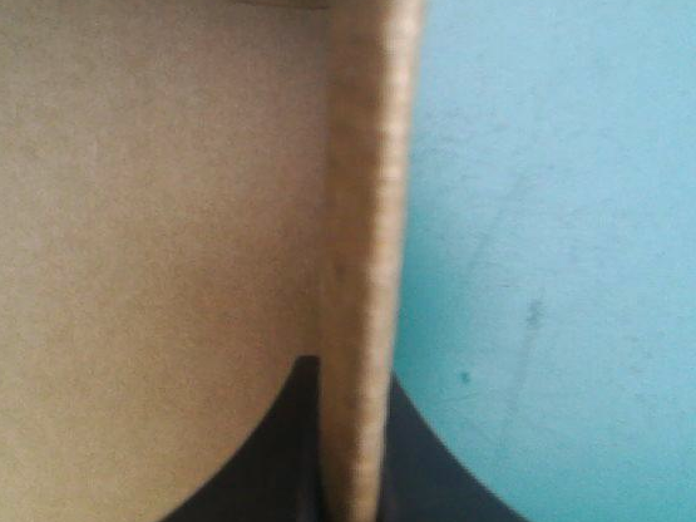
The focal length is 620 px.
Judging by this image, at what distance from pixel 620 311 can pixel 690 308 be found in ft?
0.09

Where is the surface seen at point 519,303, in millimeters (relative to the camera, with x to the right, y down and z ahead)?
(70, 17, 254)

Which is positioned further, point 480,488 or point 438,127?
point 438,127

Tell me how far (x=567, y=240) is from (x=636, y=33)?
0.270ft

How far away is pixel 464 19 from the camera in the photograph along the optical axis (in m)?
0.24

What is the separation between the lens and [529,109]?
0.800 feet

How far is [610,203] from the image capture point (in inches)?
9.71

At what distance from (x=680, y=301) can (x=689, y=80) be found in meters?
0.09

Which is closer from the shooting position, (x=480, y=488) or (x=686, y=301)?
(x=480, y=488)

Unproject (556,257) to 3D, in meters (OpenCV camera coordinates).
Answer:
(0.083, -0.001, 0.251)

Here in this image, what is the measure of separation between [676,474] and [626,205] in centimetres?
11.1

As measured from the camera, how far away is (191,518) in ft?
0.23

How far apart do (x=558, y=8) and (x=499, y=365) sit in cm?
14.2

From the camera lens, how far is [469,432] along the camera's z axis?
0.26 metres

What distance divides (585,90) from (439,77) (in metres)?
0.06

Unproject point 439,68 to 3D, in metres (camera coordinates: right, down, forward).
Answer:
(0.036, -0.076, 0.244)

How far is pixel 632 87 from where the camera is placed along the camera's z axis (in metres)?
0.24

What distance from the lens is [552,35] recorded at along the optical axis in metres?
0.24

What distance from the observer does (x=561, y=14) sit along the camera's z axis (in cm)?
23.8

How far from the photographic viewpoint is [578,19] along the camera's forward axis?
0.780 ft
